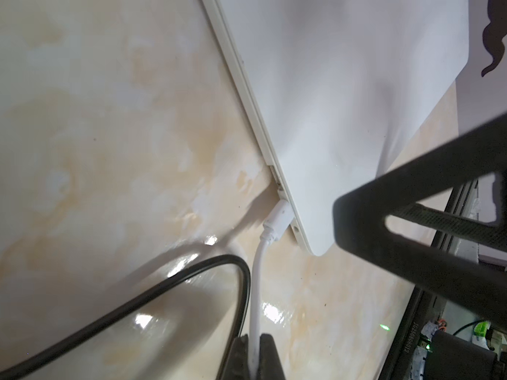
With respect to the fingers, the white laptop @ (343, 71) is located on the right.
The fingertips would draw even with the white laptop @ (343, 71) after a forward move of 3 inches.
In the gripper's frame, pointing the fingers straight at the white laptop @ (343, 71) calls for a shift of 2 inches right and 4 inches up.
